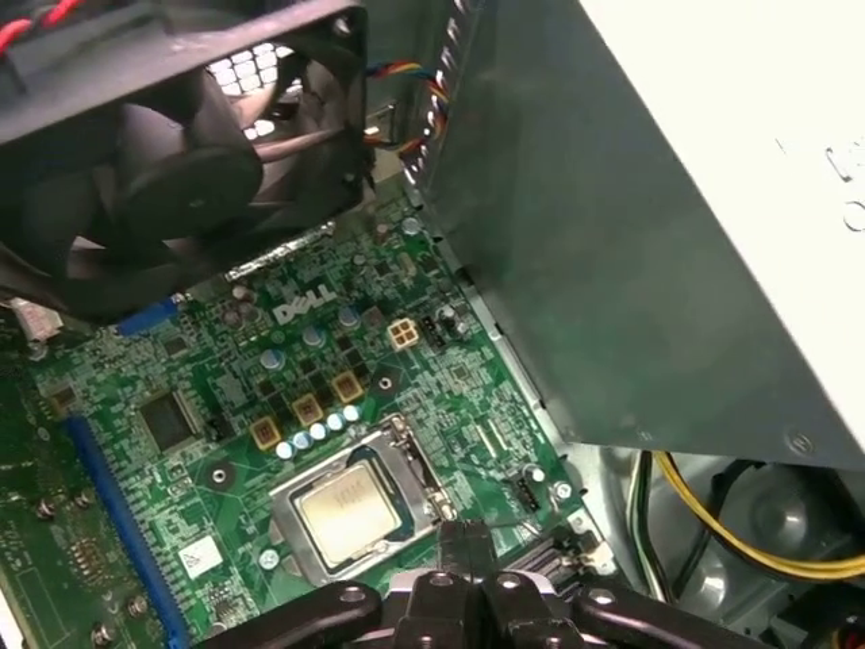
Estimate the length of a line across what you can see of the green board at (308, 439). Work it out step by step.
Real size ≈ 16.0 cm
Edge pixels: (138, 523), (495, 348)
Size in pixels = √((495 − 138)² + (523 − 348)²) = 398 px
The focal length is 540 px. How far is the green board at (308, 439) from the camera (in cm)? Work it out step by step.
Distance = focal length × real size ÷ size in pixels = 540 × 16.0 ÷ 398 = 21.7 cm
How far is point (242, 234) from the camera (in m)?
0.176
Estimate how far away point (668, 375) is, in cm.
14.1
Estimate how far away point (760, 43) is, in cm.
10.7
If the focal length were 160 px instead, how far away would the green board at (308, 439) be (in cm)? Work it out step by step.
Distance = focal length × real size ÷ size in pixels = 160 × 16.0 ÷ 398 = 6.4 cm
